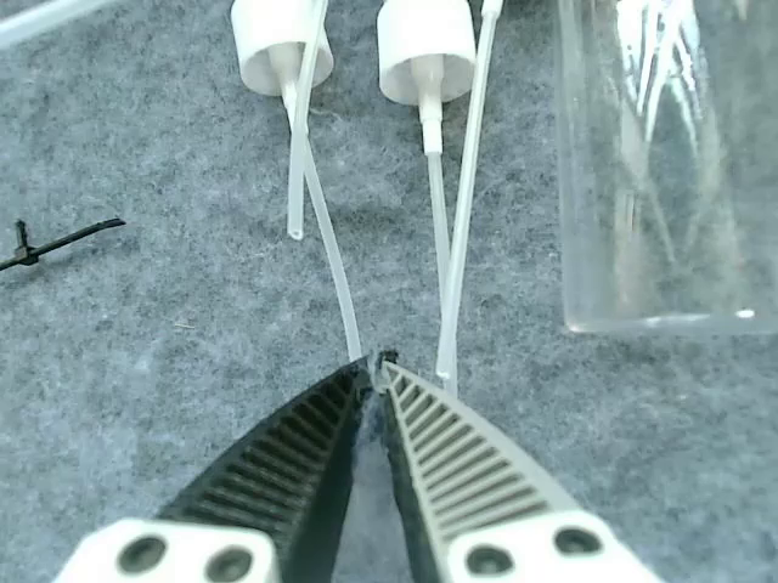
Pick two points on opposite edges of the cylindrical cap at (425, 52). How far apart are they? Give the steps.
Real size ≈ 2.1 cm
Edges: (379, 52), (474, 52)
Size in the image = 474 − 379 = 95 px
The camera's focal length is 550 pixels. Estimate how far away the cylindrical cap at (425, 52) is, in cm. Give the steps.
Depth = focal length × real size ÷ size in the image = 550 × 2.1 ÷ 95 = 12.2 cm
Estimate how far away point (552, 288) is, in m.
0.13
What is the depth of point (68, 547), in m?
0.16
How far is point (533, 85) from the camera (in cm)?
13.1
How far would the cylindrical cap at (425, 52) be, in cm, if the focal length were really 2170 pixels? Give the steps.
Depth = focal length × real size ÷ size in the image = 2170 × 2.1 ÷ 95 = 48.0 cm
